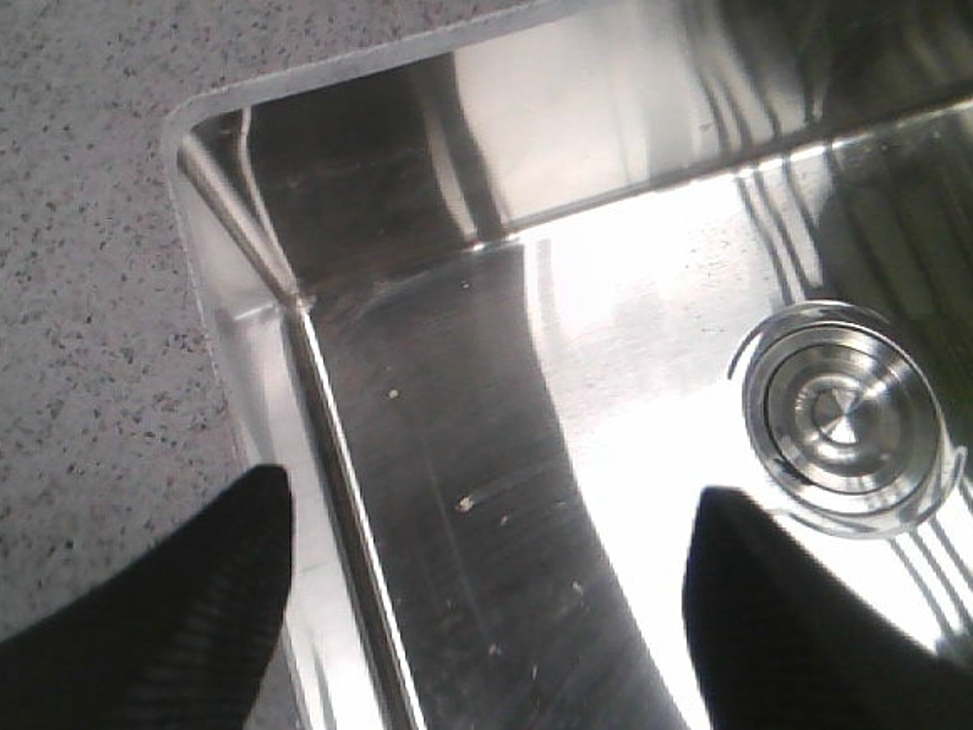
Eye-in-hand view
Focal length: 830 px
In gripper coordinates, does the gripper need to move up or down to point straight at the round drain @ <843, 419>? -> Down.
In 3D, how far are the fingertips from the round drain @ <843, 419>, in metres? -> 0.405 metres.
